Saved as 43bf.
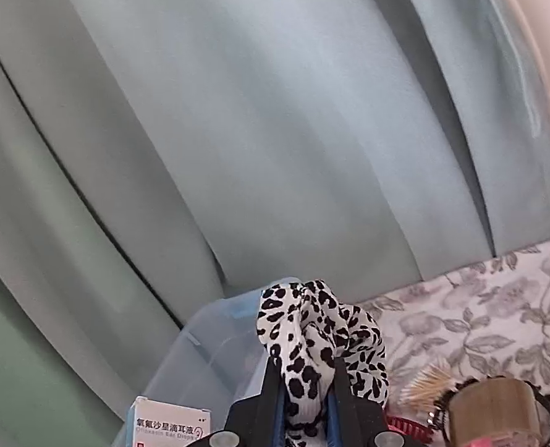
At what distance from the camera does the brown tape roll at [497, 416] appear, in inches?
9.1

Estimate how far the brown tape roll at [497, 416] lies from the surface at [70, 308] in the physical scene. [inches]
20.5

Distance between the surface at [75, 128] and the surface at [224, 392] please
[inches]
17.4

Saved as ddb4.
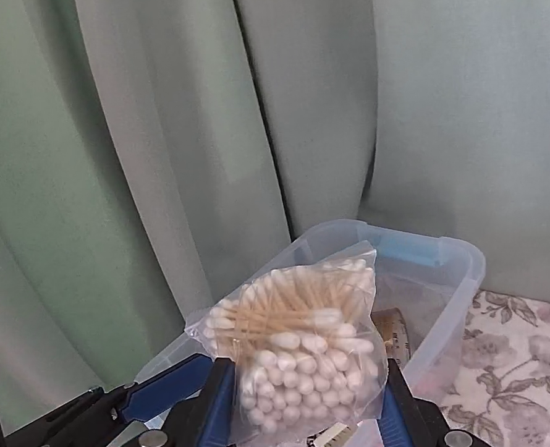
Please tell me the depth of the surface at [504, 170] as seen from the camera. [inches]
13.1

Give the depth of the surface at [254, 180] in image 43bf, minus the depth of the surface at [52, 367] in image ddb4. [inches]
6.6

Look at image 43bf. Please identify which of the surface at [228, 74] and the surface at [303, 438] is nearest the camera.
surface at [303, 438]

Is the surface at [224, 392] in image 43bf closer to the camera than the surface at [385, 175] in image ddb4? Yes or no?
No

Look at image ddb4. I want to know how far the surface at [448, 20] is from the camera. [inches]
10.7

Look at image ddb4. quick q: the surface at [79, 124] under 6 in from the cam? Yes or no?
No

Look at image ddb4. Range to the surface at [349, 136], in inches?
16.8

